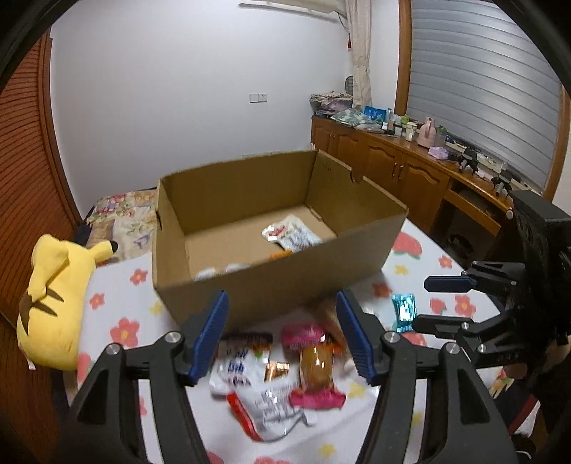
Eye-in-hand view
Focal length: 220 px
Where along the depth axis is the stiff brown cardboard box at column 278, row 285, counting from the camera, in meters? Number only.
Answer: 0.22
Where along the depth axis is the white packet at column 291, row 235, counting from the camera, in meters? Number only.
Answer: 0.39
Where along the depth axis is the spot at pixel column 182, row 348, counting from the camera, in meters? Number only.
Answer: 0.07
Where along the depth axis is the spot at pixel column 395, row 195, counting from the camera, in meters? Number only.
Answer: 1.44
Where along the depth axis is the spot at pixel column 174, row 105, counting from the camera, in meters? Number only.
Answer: 1.44
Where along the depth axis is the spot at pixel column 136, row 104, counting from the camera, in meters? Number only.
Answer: 1.26
